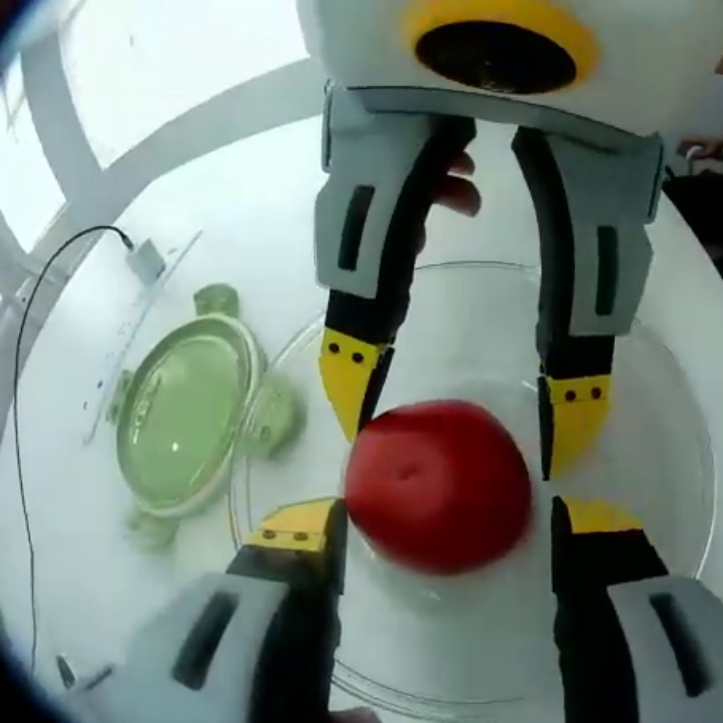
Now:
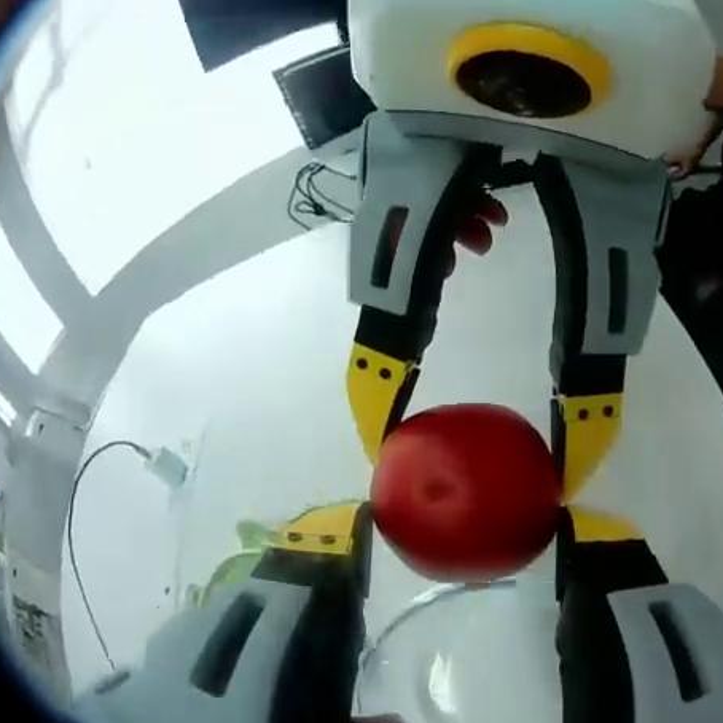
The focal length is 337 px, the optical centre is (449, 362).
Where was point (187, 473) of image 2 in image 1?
[162, 272]
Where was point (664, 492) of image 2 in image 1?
[657, 313]
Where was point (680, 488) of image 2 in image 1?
[673, 316]
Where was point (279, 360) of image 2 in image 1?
[289, 183]
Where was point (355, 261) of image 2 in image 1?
moved
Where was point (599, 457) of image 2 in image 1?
moved
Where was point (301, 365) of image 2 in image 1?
[310, 184]
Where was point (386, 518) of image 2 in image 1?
on the gripper
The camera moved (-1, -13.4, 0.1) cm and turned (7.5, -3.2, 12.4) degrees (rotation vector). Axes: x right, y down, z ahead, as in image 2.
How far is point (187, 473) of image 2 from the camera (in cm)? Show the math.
In image 1: (162, 272)
Lens distortion: too large to triangulate
Estimated depth: about 31.1 cm
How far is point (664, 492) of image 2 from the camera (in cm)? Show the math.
In image 1: (657, 313)
Lens distortion: too large to triangulate
Estimated depth: about 19.5 cm
